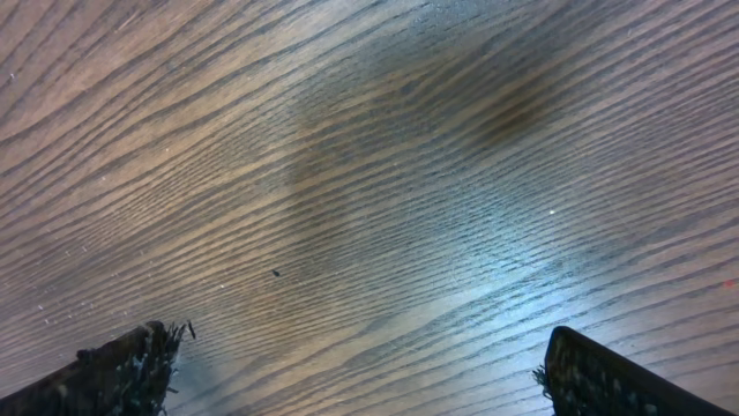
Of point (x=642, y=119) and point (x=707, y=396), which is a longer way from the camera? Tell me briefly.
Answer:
Probably point (x=707, y=396).
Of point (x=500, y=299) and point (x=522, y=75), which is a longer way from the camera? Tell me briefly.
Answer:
Probably point (x=500, y=299).
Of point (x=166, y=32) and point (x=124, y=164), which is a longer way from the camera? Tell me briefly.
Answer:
Probably point (x=124, y=164).
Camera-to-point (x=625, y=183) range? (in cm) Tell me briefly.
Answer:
That's 13.7 cm.
